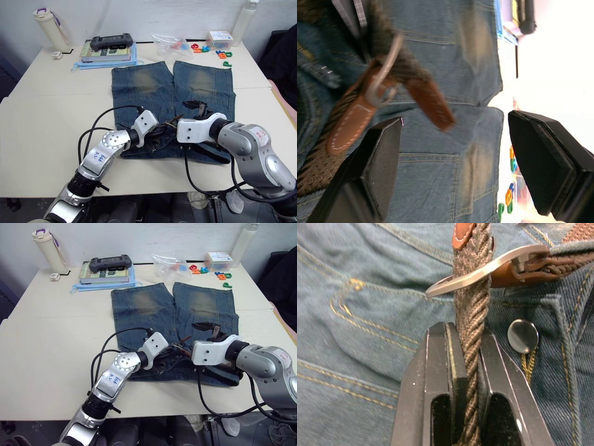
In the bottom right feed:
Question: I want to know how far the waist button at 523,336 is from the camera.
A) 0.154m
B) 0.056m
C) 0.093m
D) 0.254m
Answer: C

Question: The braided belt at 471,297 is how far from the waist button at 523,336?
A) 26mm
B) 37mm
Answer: B

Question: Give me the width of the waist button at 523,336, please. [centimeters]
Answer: 1.5cm

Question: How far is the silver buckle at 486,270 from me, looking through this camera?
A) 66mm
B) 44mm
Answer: A

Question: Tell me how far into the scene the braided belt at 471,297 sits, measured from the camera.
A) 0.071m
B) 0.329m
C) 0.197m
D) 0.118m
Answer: A

